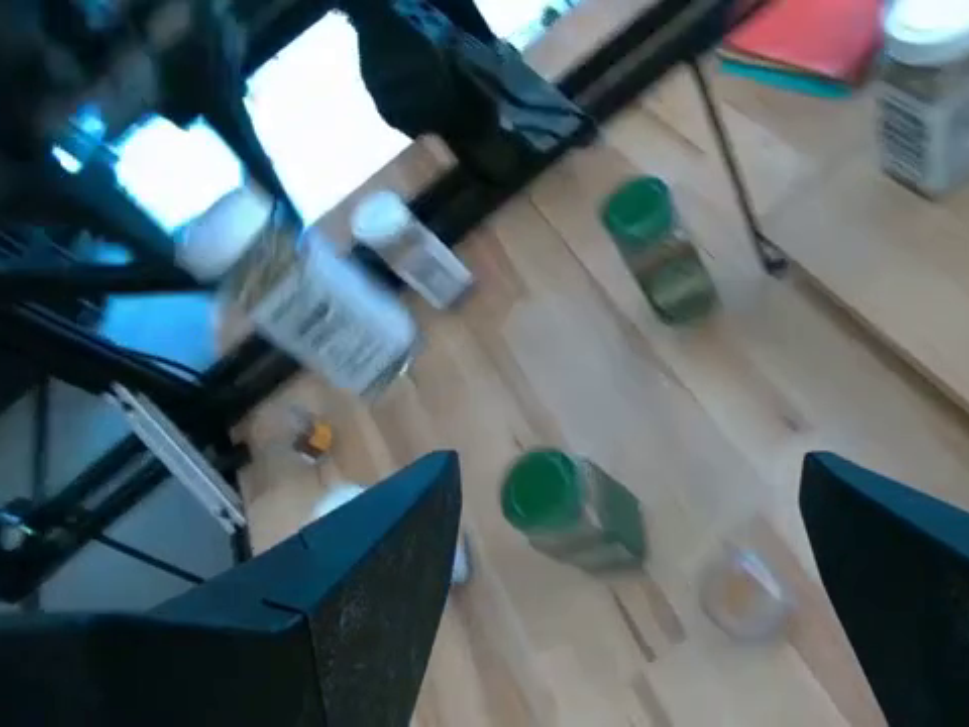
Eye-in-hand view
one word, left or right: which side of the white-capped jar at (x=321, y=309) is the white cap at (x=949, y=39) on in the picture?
right
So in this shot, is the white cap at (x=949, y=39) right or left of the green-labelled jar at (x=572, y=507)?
right
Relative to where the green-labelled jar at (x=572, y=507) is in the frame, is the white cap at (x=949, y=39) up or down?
up
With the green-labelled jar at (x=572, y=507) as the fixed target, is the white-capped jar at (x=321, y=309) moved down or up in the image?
down
